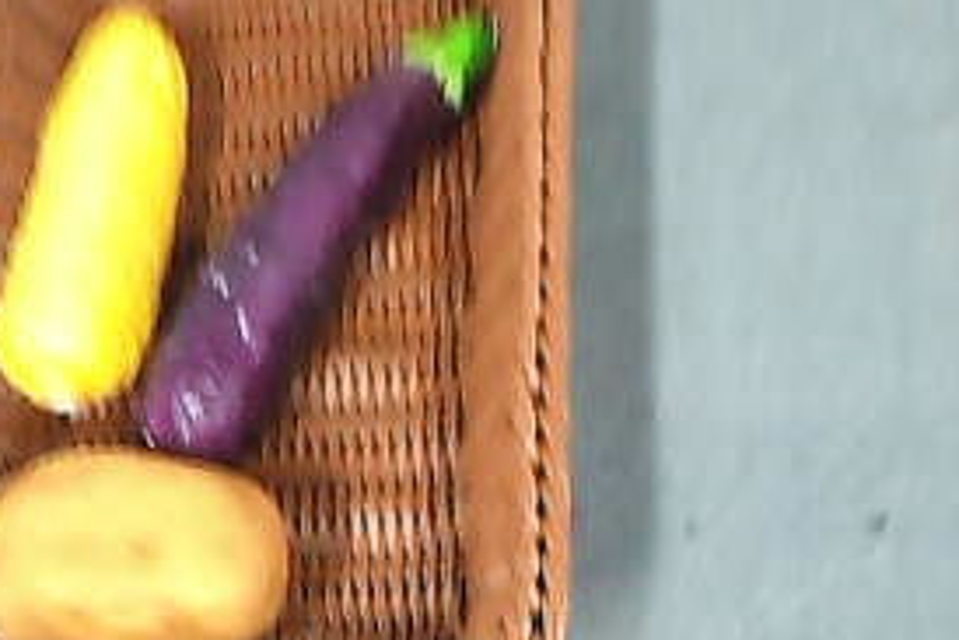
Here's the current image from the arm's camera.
To get the tan potato onto the bumpy yellow vegetable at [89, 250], is the required image direction down or up?
Answer:
up
The bumpy yellow vegetable narrower than 6 cm?
Answer:
yes
Given that the purple eggplant won't move, must the bumpy yellow vegetable go left or right to reach it?
Answer:
right
To put the purple eggplant at the tan potato, which way in the frame must it move? Answer with up or down.
Answer:
down
Tell me: right or left, which way does the tan potato have to move to be centred across the width of the photo?
Answer:
right
